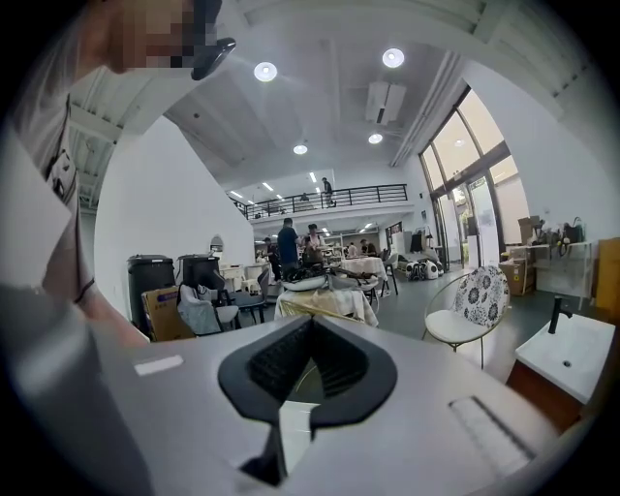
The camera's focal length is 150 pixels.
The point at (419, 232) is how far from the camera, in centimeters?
Approx. 469.8 cm
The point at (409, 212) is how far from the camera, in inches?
Approx. 218.8 in
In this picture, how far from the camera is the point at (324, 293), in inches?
Approx. 41.4 in
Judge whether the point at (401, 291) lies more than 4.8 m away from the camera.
No
